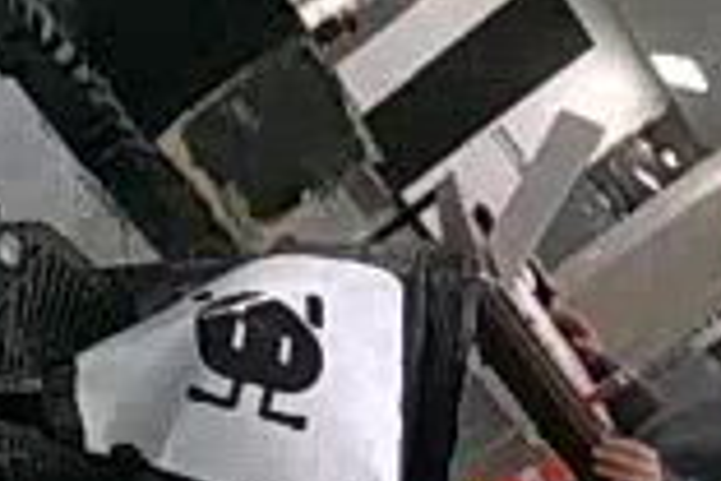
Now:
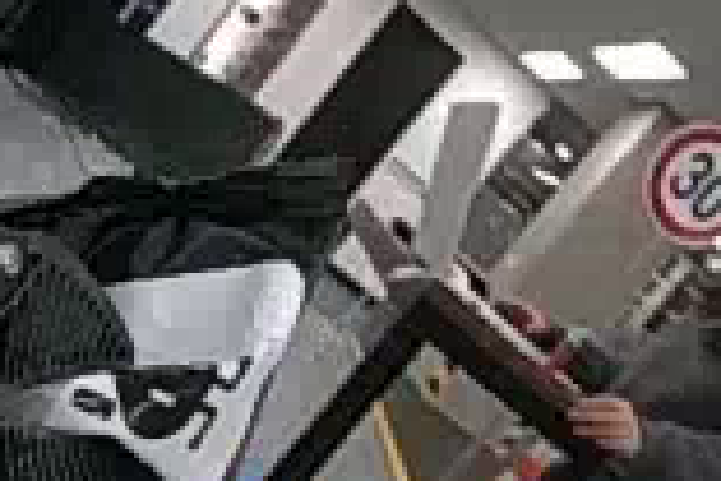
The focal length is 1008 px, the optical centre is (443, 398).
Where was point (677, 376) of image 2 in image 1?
[713, 435]
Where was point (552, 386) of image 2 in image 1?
[587, 418]
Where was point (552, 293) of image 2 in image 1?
[622, 300]
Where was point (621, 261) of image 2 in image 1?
[702, 280]
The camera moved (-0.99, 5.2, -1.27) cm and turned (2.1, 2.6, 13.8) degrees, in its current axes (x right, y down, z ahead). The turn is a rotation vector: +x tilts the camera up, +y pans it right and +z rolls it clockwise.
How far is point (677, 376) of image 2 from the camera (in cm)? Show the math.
In image 1: (713, 435)
Lens distortion: small
With the camera's turn undone = (713, 435) rotated by (-2.1, -2.6, -13.8) degrees = (671, 412)
Parallax in y = 412 - 376 = 36 px
Pixels from centre = 412 - 398 = 14 px
Depth = (focal length * move down - pixels from centre * move ahead) / parallax = (1008 * 5.2 - 14 * (-1.27)) / 36 = (5241.6 - (-17.78)) / 36 = 5259.38 / 36 = 146.1 cm
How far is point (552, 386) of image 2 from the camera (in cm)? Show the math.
In image 1: (587, 418)
Lens distortion: small
With the camera's turn undone = (587, 418) rotated by (-2.1, -2.6, -13.8) degrees = (546, 425)
Parallax in y = 425 - 386 = 39 px
Pixels from centre = 425 - 398 = 27 px
Depth = (focal length * move down - pixels from centre * move ahead) / parallax = (1008 * 5.2 - 27 * (-1.27)) / 39 = (5241.6 - (-34.29)) / 39 = 5275.89 / 39 = 135.3 cm
